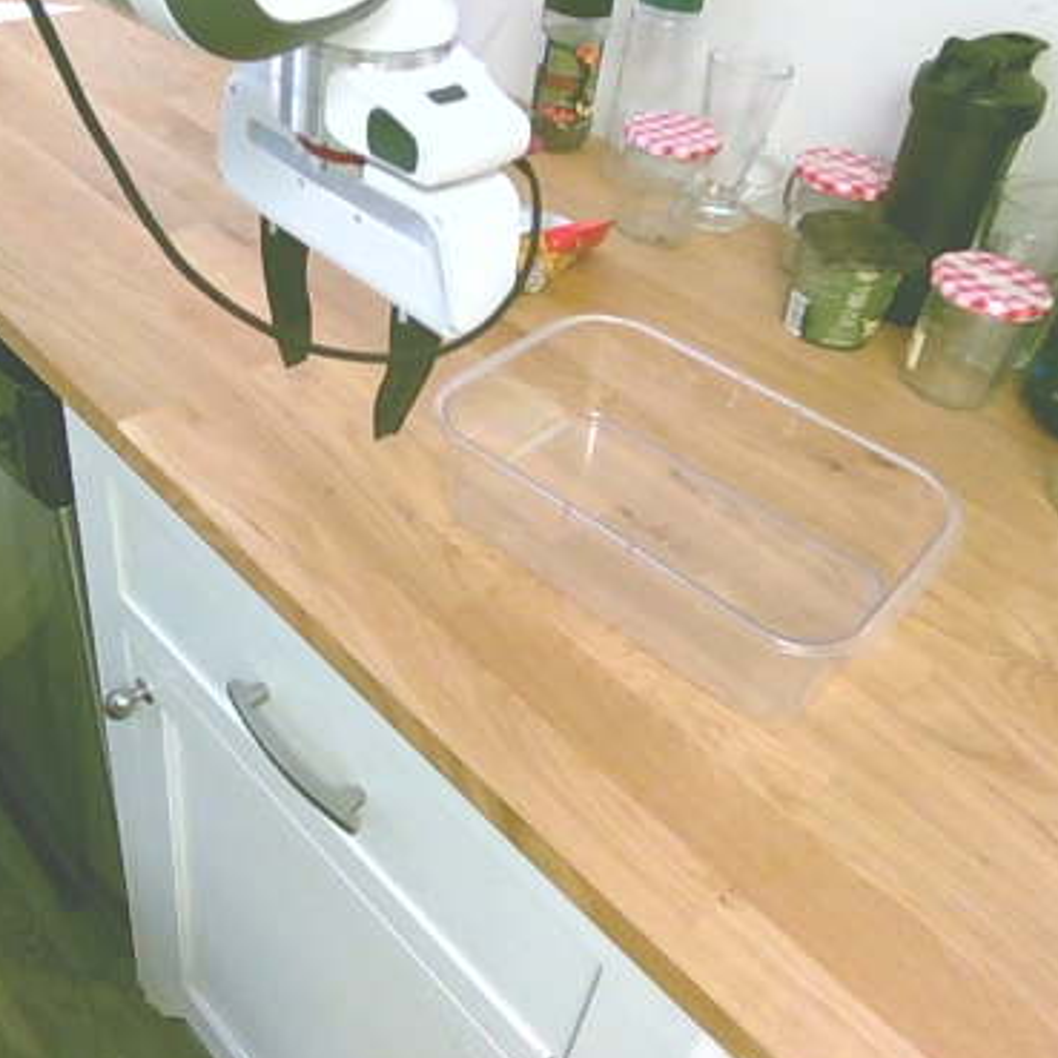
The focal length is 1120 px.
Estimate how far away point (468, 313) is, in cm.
53.1
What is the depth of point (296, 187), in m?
0.587
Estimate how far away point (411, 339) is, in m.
0.577
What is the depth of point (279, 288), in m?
0.647
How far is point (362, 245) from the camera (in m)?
0.564
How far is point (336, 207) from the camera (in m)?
0.569
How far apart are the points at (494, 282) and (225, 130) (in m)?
0.191
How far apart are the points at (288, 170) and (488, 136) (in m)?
0.134
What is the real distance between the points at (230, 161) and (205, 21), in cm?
21.2
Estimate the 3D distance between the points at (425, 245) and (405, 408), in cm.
12.1
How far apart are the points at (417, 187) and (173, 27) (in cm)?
12.8
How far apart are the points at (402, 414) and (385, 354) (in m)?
0.044
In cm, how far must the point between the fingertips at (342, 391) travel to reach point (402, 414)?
5.0
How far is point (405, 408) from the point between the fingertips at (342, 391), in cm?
5.2
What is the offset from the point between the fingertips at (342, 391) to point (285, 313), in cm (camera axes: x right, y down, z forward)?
-3.3, -4.5, -0.5
